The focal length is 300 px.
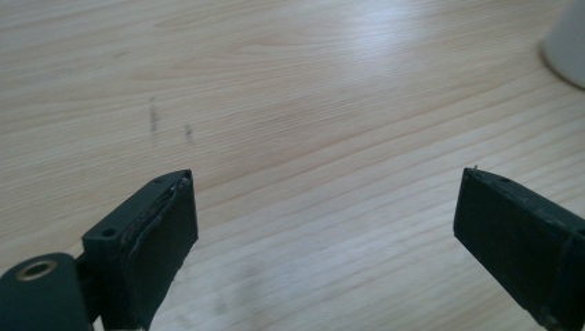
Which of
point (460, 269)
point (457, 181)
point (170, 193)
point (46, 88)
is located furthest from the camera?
point (46, 88)

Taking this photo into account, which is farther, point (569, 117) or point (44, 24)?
point (44, 24)

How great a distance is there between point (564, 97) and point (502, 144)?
2.33 inches

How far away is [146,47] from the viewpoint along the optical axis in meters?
0.227

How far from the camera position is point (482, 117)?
179mm

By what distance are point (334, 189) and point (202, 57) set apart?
0.461ft

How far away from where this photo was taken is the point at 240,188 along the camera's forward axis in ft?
0.534

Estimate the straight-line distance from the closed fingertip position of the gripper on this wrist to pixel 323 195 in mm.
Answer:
46

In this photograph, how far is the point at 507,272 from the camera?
0.076 m

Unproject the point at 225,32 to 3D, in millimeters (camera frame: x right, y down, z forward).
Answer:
(-52, -104, 232)

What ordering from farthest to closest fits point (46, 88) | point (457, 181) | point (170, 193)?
point (46, 88)
point (457, 181)
point (170, 193)

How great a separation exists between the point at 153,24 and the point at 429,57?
215 mm

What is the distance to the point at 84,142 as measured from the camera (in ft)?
0.603

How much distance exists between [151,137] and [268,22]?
12.8cm

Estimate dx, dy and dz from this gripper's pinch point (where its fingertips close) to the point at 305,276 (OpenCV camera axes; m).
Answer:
(-0.004, 0.044, 0.025)

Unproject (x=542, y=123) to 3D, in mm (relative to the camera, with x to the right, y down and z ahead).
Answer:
(147, -25, 175)

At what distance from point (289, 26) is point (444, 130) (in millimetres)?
138

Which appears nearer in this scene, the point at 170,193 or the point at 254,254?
the point at 170,193

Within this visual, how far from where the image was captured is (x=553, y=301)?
0.063 meters

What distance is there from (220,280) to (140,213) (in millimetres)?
83

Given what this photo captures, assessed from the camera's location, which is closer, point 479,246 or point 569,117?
point 479,246

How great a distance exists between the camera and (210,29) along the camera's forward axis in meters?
0.235

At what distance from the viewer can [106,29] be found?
241 mm

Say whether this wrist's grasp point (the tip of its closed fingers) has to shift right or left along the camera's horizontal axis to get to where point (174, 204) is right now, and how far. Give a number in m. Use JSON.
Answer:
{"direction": "left", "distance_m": 0.041}

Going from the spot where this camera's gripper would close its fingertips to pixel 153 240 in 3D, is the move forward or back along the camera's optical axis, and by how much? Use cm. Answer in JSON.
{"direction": "back", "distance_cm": 4.3}

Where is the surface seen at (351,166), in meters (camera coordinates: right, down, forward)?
(0.032, 0.000, 0.166)

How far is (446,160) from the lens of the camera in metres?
0.165
